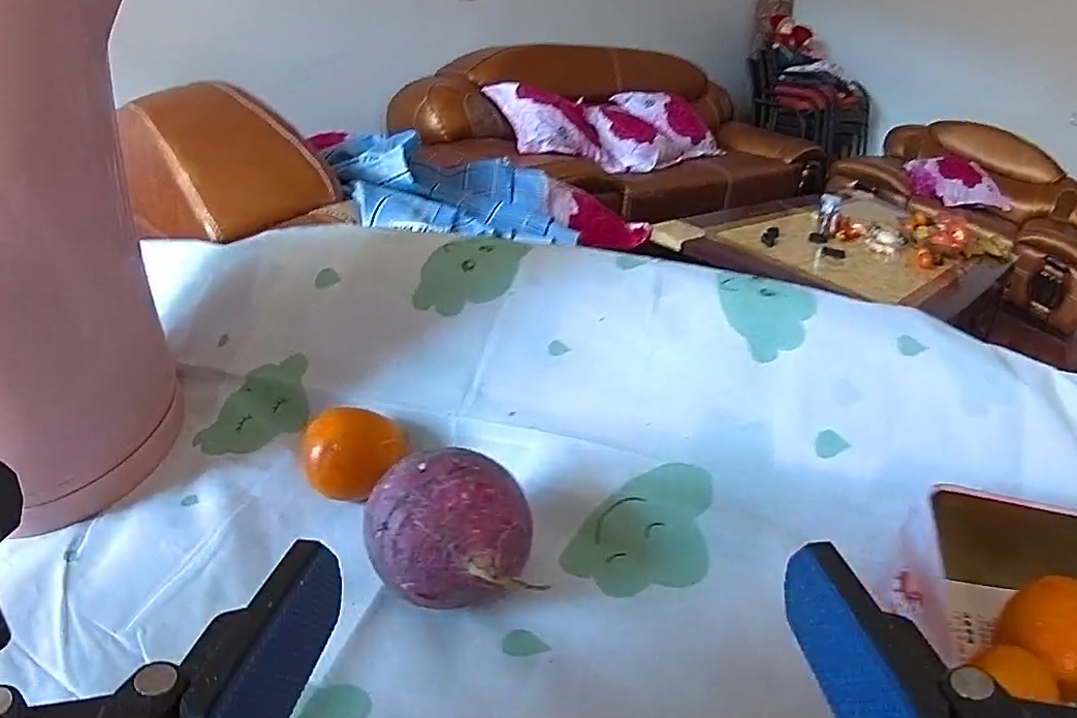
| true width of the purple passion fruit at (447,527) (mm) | 51 |
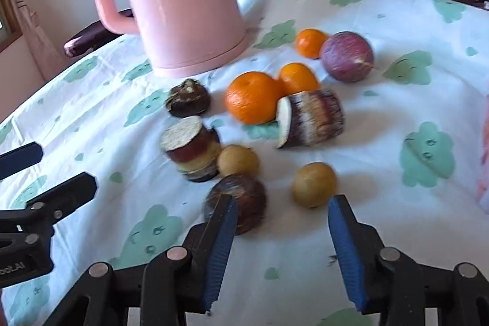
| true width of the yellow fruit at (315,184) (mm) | 27 |
